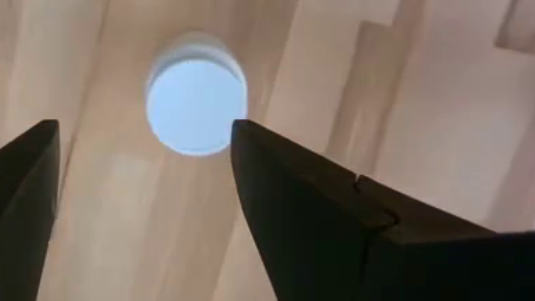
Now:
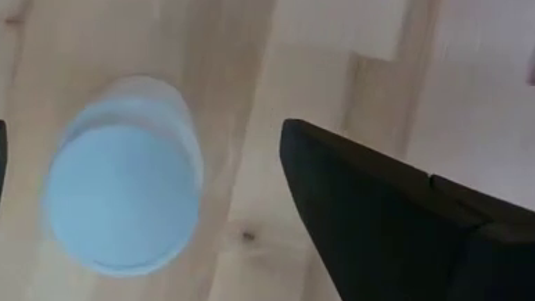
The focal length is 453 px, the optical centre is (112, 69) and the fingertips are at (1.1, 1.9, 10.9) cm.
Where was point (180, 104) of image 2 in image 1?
[230, 54]
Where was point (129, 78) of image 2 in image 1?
[190, 32]
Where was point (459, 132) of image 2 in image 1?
[438, 80]
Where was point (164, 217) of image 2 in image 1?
[227, 118]
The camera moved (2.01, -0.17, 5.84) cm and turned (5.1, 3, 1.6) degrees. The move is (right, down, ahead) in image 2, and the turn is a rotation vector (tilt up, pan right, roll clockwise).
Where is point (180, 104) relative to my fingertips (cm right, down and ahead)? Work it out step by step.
In image 1: (230, 54)
Lens distortion: small
Corrected for the turn = (230, 54) rotated by (-5.1, -3, -1.6) degrees = (205, 91)
Shift in x = 205 - 180 = 25 px
Pixels from centre = 205 - 112 = 93 px
Depth = (focal length * move right - pixels from centre * move ahead) / shift = (453 * 2.01 - 93 * 5.84) / 25 = (910.53 - 543.12) / 25 = 367.41 / 25 = 14.7 cm
Right of the camera = (x - centre x) * depth / focal length = (180 - 112) * 14.7 / 453 = 2.2 cm
Down from the camera = (y - centre y) * depth / focal length = (104 - 69) * 14.7 / 453 = 1.1 cm
Offset = (right, down, depth) - fingertips = (2.2, 1.1, 14.7) - (1.1, 1.9, 10.9) = (1.1, -0.8, 3.8) cm
Between the fingers? no
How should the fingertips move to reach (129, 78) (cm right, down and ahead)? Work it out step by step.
In image 1: (190, 32)
Lens distortion: small
Corrected for the turn = (190, 32) rotated by (-5.1, -3, -1.6) degrees = (165, 71)
Shift in x = 165 - 129 = 36 px
Pixels from centre = 165 - 112 = 53 px
Depth = (focal length * move right - pixels from centre * move ahead) / shift = (453 * 2.01 - 53 * 5.84) / 36 = (910.53 - 309.52) / 36 = 601.01 / 36 = 16.7 cm
Right of the camera = (x - centre x) * depth / focal length = (129 - 112) * 16.7 / 453 = 0.6 cm
Down from the camera = (y - centre y) * depth / focal length = (78 - 69) * 16.7 / 453 = 0.3 cm
Offset = (right, down, depth) - fingertips = (0.6, 0.3, 16.7) - (1.1, 1.9, 10.9) = (-0.5, -1.6, 5.8) cm
Between the fingers? no
